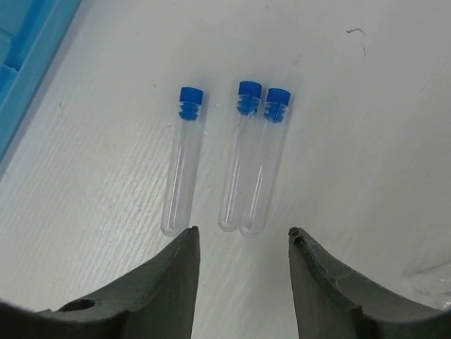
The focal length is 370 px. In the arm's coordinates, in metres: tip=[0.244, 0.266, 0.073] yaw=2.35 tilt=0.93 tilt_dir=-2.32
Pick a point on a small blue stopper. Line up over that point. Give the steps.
Small blue stopper: pixel (190, 97)
Where the gripper would land: (251, 227)
Gap right in the image ≈ -0.032 m
Gap up in the image ≈ 0.073 m
Image right, in the arm's axes = (cos(yaw), sin(yaw)) = (cos(2.35), sin(2.35)) = (-0.703, 0.711)
Image up, in the arm's axes = (-sin(yaw), cos(yaw)) = (-0.711, -0.703)
Move = gap right × image right + gap up × image up = -0.032 × (-0.703, 0.711) + 0.073 × (-0.711, -0.703) = (-0.029, -0.074) m
Goal = tip + move = (0.244, 0.266) + (-0.029, -0.074) = (0.215, 0.192) m
Distance to move = √((-0.029)² + (-0.074)²) = 0.079 m
Lined up to begin with (within 0.02 m)? 0.079 ≥ 0.02, so no
